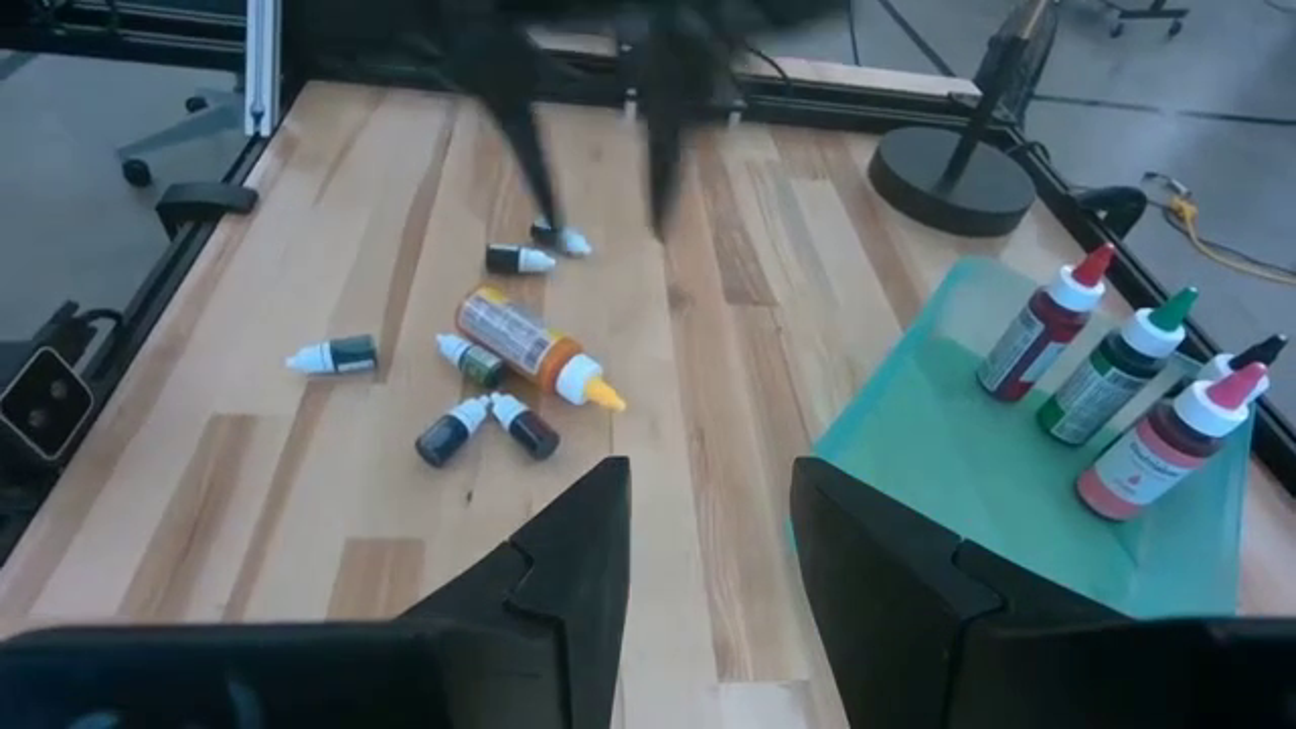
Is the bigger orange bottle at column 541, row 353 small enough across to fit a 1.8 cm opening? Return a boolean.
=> False
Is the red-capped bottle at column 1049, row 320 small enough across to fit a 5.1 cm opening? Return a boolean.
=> True
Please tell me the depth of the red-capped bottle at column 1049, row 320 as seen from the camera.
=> 40.2 cm.
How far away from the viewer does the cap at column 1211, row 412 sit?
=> 33.2 cm.
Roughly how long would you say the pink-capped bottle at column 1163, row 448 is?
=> 11.2 cm.
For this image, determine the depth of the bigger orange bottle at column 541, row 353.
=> 38.1 cm.
